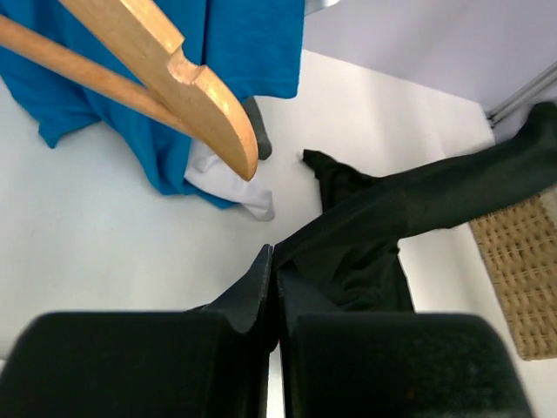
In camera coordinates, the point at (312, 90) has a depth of 64.8 cm.
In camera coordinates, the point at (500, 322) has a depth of 56.2 cm.
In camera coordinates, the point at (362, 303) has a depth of 46.6 cm.
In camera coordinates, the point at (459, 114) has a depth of 80.9 cm.
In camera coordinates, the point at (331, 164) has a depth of 54.9 cm.
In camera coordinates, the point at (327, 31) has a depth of 66.0 cm.
